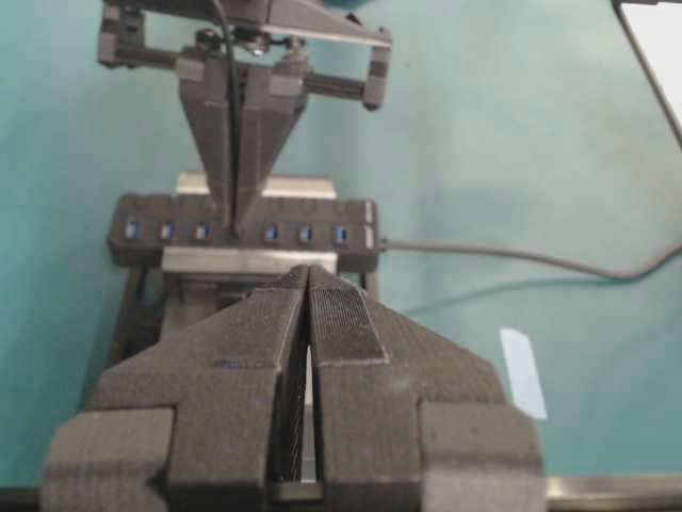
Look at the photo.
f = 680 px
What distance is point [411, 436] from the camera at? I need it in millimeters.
73
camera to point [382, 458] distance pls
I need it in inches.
3
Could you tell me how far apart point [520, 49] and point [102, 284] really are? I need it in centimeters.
37
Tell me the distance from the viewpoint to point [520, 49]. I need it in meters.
0.54
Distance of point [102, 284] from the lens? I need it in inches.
15
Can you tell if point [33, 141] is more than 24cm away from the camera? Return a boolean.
True
